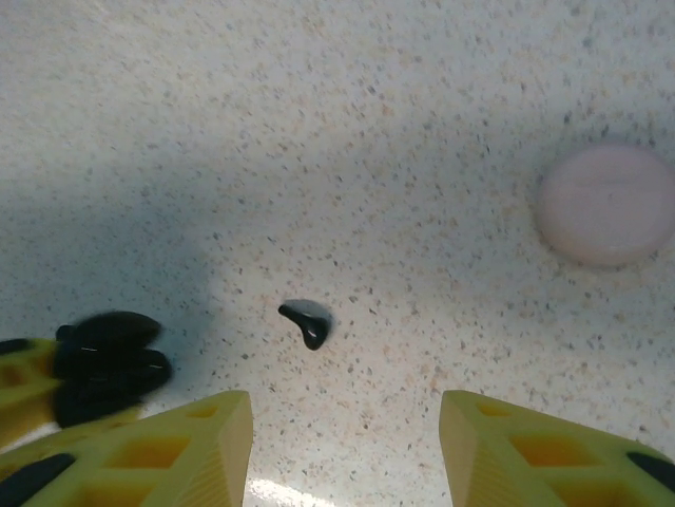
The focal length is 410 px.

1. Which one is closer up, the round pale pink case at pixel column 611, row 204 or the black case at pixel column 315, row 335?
the round pale pink case
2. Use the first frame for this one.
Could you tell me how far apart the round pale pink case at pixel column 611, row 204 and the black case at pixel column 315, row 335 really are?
139 mm
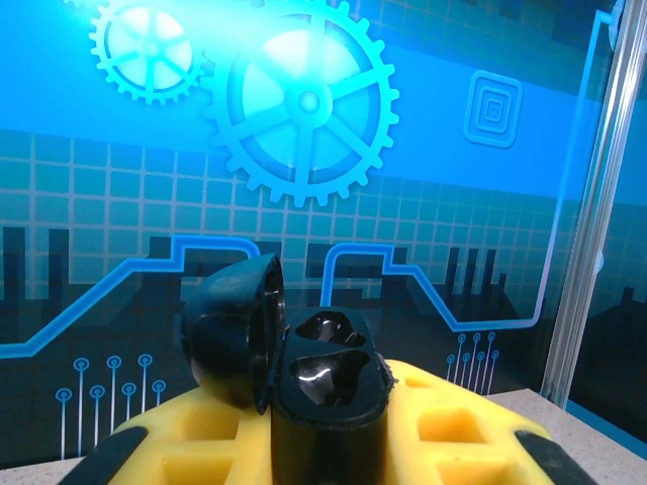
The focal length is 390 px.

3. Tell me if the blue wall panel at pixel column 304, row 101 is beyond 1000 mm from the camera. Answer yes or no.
no
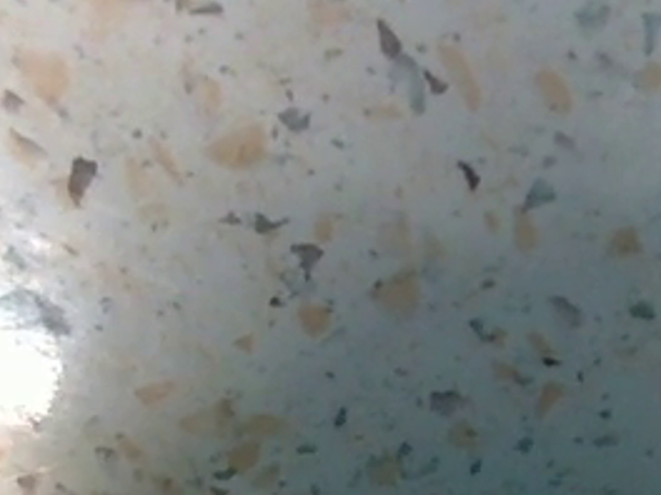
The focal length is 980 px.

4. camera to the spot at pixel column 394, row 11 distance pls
72 mm
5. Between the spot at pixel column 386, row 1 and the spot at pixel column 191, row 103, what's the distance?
16 mm
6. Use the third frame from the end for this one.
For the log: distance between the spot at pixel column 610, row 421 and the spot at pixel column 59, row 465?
180 mm
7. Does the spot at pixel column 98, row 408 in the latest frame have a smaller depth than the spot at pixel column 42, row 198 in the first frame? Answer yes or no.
yes
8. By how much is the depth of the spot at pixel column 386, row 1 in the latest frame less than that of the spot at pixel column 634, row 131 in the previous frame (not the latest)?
655 mm
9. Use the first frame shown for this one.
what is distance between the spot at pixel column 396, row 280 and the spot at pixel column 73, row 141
285 mm
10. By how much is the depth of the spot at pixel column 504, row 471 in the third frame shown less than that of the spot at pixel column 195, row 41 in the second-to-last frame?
397 mm
